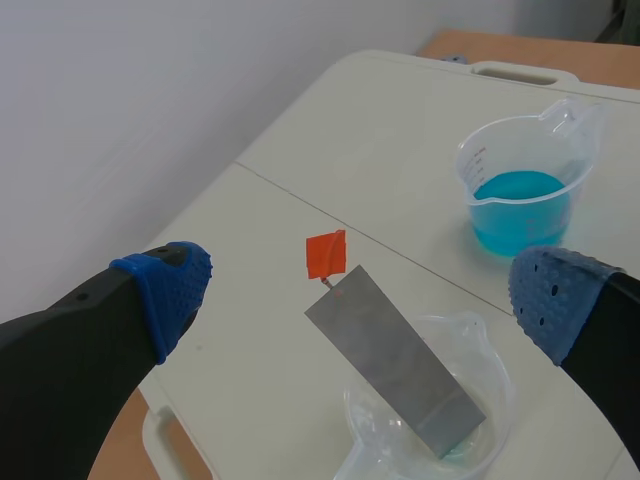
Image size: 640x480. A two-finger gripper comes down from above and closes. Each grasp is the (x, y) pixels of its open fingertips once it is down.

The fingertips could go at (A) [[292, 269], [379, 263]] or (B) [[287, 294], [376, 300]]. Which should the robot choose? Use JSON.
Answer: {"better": "A", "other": "slips"}

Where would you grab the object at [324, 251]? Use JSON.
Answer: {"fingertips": [[302, 290], [368, 244]]}

